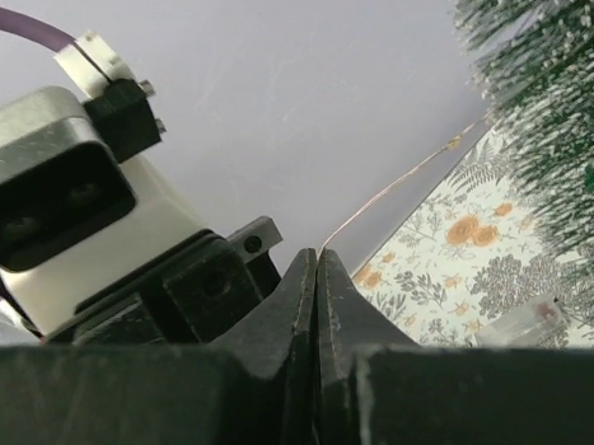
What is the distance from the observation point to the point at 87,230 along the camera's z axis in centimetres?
14.9

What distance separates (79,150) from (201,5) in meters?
0.60

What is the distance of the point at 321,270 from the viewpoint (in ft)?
0.41

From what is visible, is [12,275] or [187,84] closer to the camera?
[12,275]

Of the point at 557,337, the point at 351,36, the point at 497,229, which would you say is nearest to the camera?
the point at 557,337

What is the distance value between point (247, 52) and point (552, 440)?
0.70m

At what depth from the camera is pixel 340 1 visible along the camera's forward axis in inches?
27.13

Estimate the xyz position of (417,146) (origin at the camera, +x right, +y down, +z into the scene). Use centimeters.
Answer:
(19.1, -11.9, 77.3)

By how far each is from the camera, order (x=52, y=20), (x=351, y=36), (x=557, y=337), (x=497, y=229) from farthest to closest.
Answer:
1. (x=351, y=36)
2. (x=52, y=20)
3. (x=497, y=229)
4. (x=557, y=337)

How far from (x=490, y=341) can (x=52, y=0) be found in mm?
640

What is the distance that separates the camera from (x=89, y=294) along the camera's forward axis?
15.4 centimetres

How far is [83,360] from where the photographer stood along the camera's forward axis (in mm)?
35

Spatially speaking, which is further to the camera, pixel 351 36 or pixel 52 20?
pixel 351 36

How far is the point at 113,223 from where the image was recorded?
0.15 m

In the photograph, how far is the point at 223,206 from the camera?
28.88 inches

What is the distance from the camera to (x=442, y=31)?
0.73 metres

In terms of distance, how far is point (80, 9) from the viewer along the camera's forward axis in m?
0.63

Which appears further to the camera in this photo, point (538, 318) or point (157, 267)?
point (538, 318)

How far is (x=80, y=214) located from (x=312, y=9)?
0.62 metres

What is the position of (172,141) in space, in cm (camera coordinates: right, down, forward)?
(-17.2, -11.2, 69.4)

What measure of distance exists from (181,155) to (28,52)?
0.23m

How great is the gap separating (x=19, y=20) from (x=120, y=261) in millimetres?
84

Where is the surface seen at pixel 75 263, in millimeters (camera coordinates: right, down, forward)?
(-66, 12, 151)
